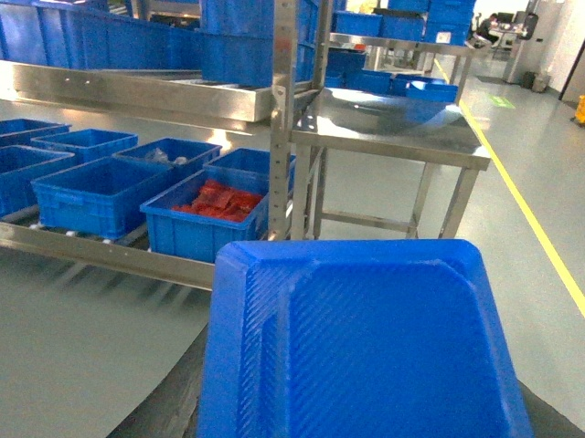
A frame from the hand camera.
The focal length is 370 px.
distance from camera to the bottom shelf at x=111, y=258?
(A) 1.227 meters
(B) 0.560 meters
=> A
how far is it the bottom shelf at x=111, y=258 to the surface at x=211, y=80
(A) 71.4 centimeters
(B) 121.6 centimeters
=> A
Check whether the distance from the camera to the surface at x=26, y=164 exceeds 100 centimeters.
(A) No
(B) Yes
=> B
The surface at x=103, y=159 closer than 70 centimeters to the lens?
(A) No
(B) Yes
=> A
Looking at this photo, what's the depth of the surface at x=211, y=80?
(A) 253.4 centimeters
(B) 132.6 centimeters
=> B
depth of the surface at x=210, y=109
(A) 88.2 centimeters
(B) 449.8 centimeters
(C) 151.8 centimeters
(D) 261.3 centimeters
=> A
